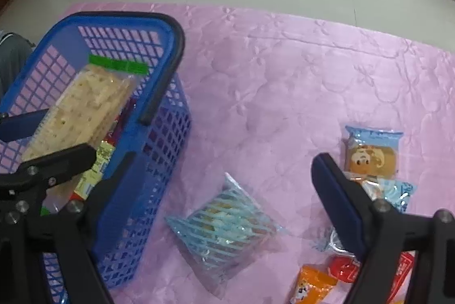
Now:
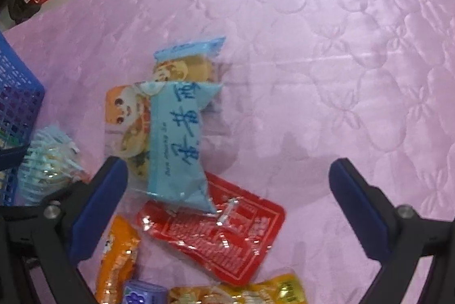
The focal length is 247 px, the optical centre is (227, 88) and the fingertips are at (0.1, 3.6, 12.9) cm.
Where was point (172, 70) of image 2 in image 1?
[372, 156]
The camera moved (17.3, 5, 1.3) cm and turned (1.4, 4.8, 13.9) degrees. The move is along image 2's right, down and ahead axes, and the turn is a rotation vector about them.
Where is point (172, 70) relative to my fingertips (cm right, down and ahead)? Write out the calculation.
In image 1: (372, 156)
Lens distortion: too large to triangulate
Depth ≈ 19.3 cm
Right of the camera = (x - centre x) × depth / focal length = (172 - 227) × 19.3 / 247 = -4.3 cm
Down from the camera = (y - centre y) × depth / focal length = (70 - 88) × 19.3 / 247 = -1.4 cm
Offset = (right, down, depth) - fingertips = (-4.3, -1.4, 19.3) - (0.1, 3.6, 12.9) = (-4.4, -5.0, 6.4) cm
Between the fingers? no
